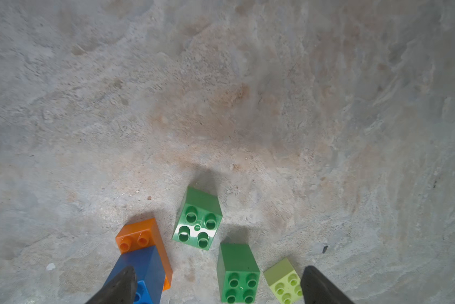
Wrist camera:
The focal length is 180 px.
**If an outpainting tool extended the scene outward past the green brick at (238, 271), away from the orange brick at (139, 236), which border would grow, right or left?**
Right.

**Hit the orange brick at (139, 236) sideways toward the nearest side edge of the frame. Which way is that, right or left?**
Left.

**From the camera's view, if a tape measure were pulled out from the gripper to reach the lime brick at (281, 276), which way would it extend, right or left?**
Right.

